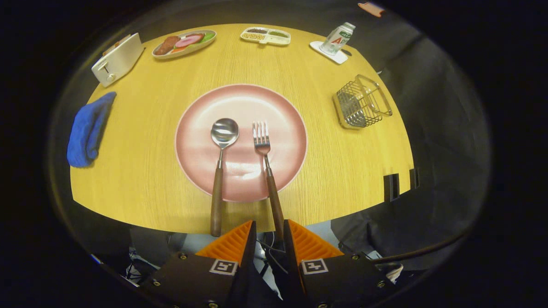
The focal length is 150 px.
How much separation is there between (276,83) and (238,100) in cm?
10.8

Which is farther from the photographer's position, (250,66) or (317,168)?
(250,66)

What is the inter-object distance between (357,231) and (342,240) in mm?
196

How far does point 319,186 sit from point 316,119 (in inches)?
6.03

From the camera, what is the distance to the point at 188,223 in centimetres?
18.1

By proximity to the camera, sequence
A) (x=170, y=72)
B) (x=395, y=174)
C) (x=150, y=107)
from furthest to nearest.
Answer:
(x=395, y=174) > (x=170, y=72) > (x=150, y=107)

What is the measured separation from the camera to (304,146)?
0.237 m

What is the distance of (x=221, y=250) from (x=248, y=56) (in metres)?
0.435

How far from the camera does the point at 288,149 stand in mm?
245

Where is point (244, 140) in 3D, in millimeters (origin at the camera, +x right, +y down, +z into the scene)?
(-46, -25, 237)

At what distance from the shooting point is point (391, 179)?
29.8 centimetres

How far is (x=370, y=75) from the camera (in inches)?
18.06

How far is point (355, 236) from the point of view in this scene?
3.401 feet

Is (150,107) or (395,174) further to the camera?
(395,174)

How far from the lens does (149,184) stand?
18.0 cm

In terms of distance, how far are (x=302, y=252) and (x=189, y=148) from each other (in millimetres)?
214

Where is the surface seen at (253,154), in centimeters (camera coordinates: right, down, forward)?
(-3.2, 0.1, 23.4)

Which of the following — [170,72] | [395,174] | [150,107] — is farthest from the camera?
[395,174]

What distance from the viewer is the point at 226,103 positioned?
24.0 cm

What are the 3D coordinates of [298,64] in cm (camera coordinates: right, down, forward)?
(6.7, -28.3, 34.1)

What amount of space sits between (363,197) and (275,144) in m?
0.232

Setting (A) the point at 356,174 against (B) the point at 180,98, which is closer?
(B) the point at 180,98

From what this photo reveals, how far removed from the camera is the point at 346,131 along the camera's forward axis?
30.6 centimetres
